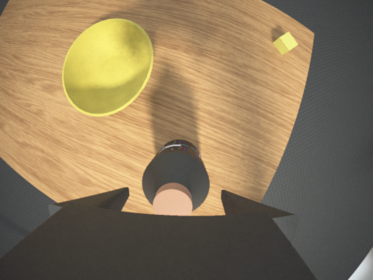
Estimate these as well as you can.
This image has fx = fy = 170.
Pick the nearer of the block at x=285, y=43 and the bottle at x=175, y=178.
the bottle

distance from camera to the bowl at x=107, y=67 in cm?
23.8 cm

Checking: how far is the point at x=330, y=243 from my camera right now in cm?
135.4 cm

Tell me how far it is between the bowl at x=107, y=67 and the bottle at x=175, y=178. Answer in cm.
21.3 cm

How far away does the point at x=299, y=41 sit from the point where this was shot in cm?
23.6 cm

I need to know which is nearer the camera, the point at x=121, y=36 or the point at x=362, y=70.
the point at x=121, y=36

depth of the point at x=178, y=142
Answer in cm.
21.8 cm

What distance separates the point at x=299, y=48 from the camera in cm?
23.8 cm

